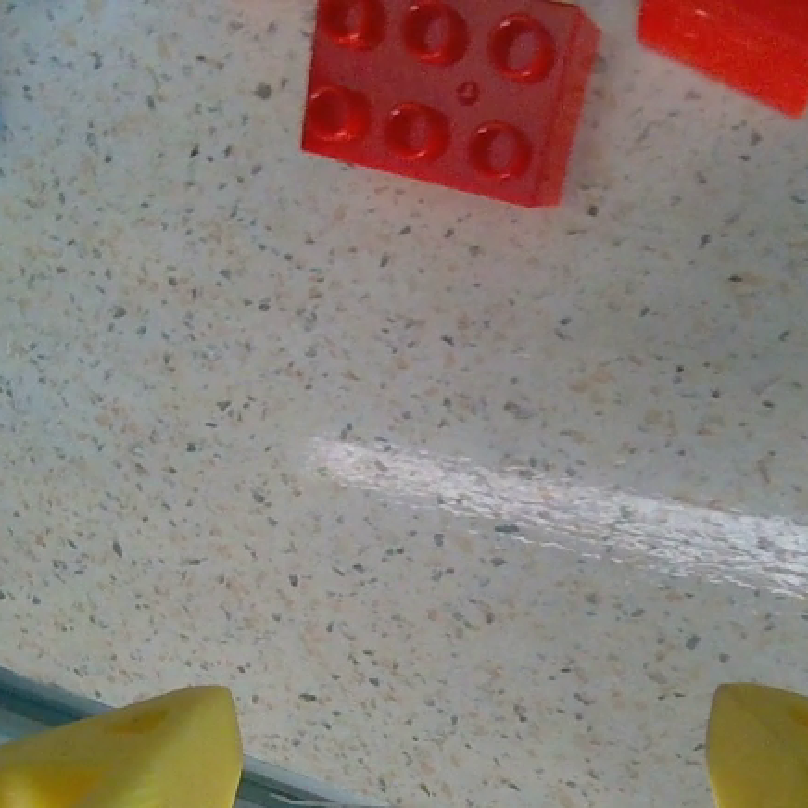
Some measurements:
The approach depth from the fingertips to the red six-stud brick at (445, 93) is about 70 millimeters.
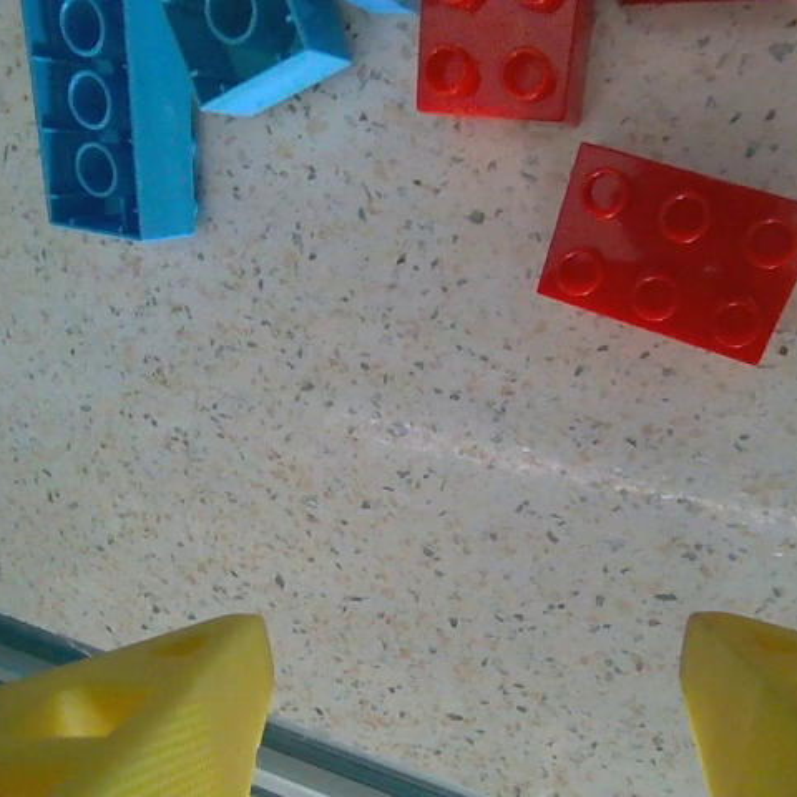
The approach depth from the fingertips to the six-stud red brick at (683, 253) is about 57 millimeters.
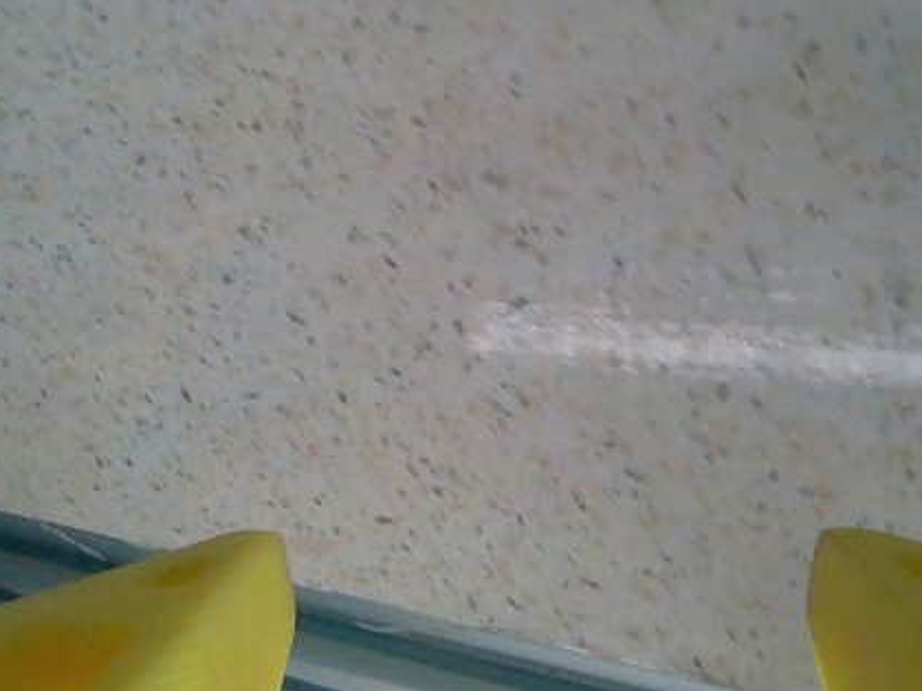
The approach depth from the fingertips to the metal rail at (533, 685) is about 90 millimeters.
